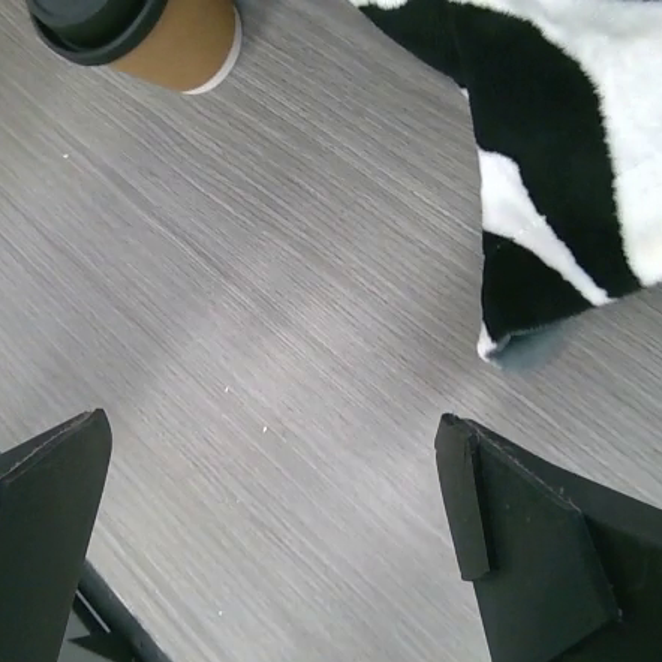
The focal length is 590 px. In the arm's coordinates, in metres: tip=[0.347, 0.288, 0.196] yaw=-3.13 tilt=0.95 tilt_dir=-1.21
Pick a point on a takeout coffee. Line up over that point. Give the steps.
Takeout coffee: at (180, 45)
Where the gripper would land: (421, 392)
Offset right in the picture ≈ -0.111 m
Offset up in the picture ≈ 0.177 m
Picture right, in the arm's axes = (cos(yaw), sin(yaw)) = (cos(-3.13), sin(-3.13)) = (-1.000, -0.012)
Picture up, in the arm's axes = (-sin(yaw), cos(yaw)) = (0.012, -1.000)
Move = offset right * picture right + offset up * picture up = -0.111 * (-1.000, -0.012) + 0.177 * (0.012, -1.000) = (0.113, -0.176) m
Goal = tip + move = (0.347, 0.288) + (0.113, -0.176) = (0.460, 0.112) m
Length of the move = sqrt(0.113^2 + (-0.176)^2) = 0.209 m
Lined up to begin with (within 0.02 m)? 0.209 >= 0.02, so no
